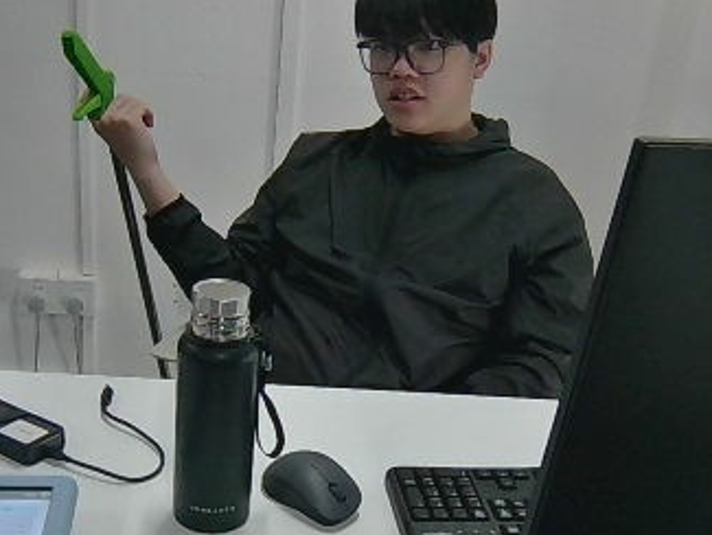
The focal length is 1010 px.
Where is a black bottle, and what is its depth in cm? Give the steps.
Position in the image: (217, 354)
Edge pixels: (214, 531), (220, 279)
Apparent span = sqrt((220 - 214)^2 + (531 - 279)^2) = 252 px
Real span: about 22.9 cm
Depth = focal length * real span / apparent span = 1010 * 22.9 / 252 = 91.8 cm
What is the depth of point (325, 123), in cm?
224.8
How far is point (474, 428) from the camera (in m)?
1.141
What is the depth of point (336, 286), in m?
1.429
